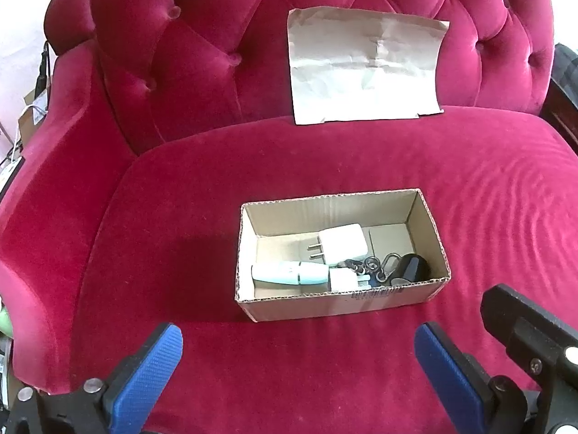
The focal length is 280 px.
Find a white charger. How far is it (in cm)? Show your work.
Location: (342, 243)
Edges: (309, 250), (366, 239)
Apparent size = √((366 − 309)² + (250 − 239)²) = 58 px
Physical size ≈ 7.6 cm
Depth = focal length × physical size ÷ apparent size = 280 × 7.6 ÷ 58 = 36.7 cm
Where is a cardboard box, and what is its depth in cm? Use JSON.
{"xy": [342, 305], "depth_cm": 29.2}
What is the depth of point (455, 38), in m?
0.437
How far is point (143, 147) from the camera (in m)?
0.618
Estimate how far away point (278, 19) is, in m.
0.429
